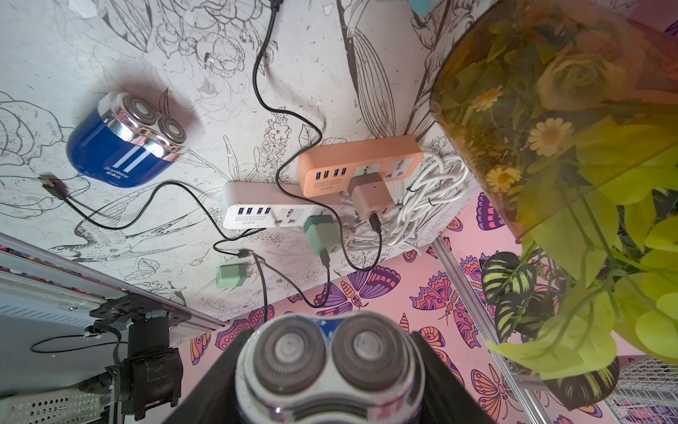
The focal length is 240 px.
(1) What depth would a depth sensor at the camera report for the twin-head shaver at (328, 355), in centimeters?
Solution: 6.8 cm.
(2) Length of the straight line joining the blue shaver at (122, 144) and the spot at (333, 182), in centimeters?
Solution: 19.3 cm.
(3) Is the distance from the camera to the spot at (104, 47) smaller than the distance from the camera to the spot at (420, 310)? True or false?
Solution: True.
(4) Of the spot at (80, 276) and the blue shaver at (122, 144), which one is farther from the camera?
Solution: The spot at (80, 276).
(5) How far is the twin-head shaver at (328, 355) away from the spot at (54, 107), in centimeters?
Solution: 23.6 cm.
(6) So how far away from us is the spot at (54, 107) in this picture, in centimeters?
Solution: 15.8 cm.
